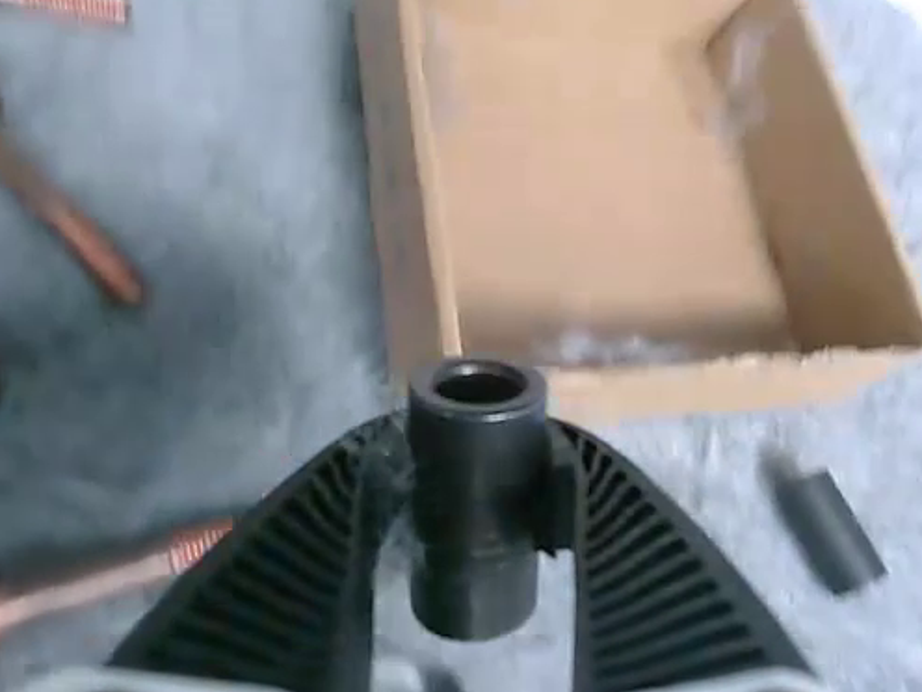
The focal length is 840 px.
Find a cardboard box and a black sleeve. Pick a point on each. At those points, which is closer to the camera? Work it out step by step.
Cardboard box: pixel (610, 186), depth ≈ 29.5 cm
Black sleeve: pixel (476, 545), depth ≈ 11.4 cm
Comparison: 11.4 < 29.5
Closer to the camera: black sleeve
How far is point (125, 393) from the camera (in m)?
0.21
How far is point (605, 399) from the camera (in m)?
0.21
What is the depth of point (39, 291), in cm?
21.3
